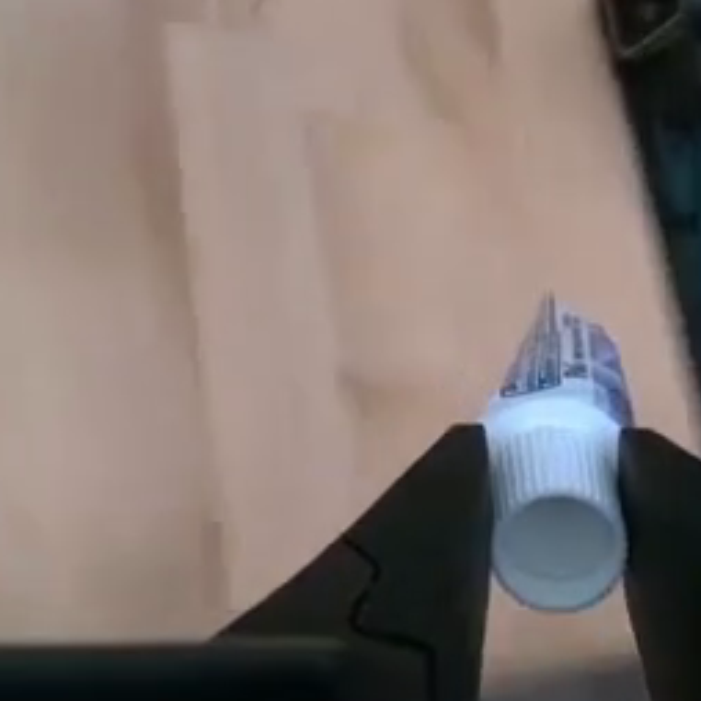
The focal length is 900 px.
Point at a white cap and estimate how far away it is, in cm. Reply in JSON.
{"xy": [556, 487], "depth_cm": 9.5}
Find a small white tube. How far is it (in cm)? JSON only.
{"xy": [556, 420], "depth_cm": 10.5}
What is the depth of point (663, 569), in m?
0.084
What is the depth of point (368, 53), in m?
0.350
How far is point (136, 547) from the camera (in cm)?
26.7
